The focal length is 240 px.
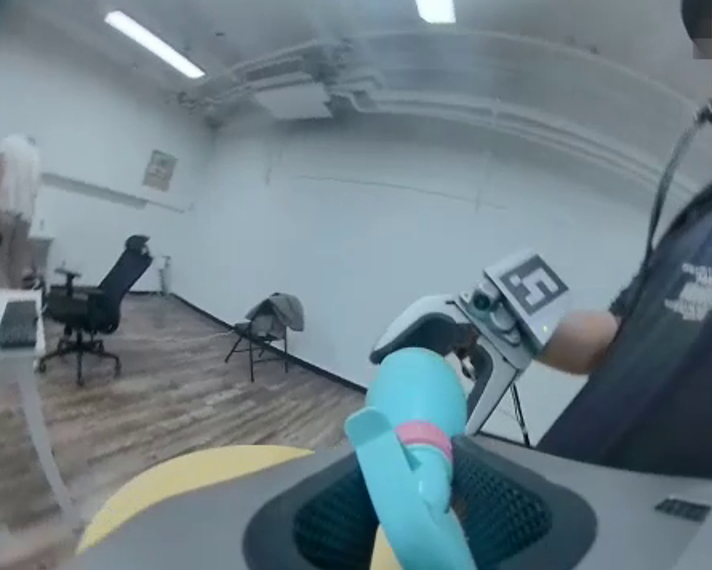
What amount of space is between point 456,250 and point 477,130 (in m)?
1.504

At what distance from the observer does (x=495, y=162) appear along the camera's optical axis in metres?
2.289

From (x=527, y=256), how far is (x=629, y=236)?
10.207 feet

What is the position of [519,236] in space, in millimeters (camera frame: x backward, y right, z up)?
(-2147, 1668, 562)

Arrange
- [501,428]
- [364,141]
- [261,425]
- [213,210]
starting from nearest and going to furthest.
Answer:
[261,425] < [501,428] < [364,141] < [213,210]

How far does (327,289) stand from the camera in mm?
3019

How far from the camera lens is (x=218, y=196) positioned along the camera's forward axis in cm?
404.4

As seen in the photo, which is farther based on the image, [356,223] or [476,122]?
[356,223]

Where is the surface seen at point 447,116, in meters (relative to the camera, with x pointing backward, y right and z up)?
(-2.111, 0.823, 1.749)

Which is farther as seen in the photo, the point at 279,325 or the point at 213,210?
the point at 213,210

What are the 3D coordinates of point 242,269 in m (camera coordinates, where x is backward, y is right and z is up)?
(-3.641, -1.697, 0.243)

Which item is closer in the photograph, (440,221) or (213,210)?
(440,221)

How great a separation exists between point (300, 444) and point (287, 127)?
410.8 cm

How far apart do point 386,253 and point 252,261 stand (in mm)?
2027

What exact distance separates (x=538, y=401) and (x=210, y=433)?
3.116 metres

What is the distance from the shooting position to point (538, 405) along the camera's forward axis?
1990mm

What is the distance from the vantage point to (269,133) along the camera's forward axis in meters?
3.676

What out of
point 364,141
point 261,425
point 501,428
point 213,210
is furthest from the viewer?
point 213,210

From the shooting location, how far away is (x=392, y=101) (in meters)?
2.293

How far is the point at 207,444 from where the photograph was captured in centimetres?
133.4

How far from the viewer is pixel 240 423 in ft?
5.458

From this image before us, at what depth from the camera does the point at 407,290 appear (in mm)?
2608

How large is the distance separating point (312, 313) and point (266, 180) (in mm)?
2135
